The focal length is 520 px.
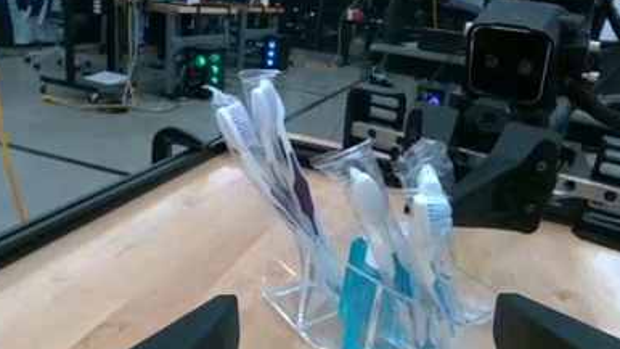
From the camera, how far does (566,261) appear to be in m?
0.548

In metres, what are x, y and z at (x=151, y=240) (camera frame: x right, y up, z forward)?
(-0.149, -0.063, 0.489)

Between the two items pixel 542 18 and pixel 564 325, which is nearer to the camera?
pixel 564 325

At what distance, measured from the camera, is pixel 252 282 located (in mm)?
443

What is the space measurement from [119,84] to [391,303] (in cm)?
347.6

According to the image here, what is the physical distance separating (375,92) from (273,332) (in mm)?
188

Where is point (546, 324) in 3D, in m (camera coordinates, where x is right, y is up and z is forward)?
(0.040, -0.025, 0.085)

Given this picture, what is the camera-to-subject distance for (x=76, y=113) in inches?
131.61

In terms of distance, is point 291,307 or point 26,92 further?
point 26,92

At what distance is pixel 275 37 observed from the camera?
4.149m

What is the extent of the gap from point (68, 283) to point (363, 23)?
3795mm

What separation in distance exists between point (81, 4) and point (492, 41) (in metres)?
3.951

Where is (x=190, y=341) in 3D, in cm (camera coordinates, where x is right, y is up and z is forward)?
(-1.9, -2.6, 8.0)

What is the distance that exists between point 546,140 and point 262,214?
14.14 inches

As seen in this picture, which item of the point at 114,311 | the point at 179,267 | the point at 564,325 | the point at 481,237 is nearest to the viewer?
the point at 564,325

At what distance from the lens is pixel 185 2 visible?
340.4cm

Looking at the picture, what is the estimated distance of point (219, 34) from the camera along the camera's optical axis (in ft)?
12.771

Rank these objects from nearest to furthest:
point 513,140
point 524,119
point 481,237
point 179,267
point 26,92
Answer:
point 513,140
point 524,119
point 179,267
point 481,237
point 26,92

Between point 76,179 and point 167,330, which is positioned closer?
point 167,330

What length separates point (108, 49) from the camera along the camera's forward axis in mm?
3753

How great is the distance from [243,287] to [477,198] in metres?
0.242

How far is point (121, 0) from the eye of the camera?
11.427 ft

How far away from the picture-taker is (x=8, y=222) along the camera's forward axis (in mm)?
1991
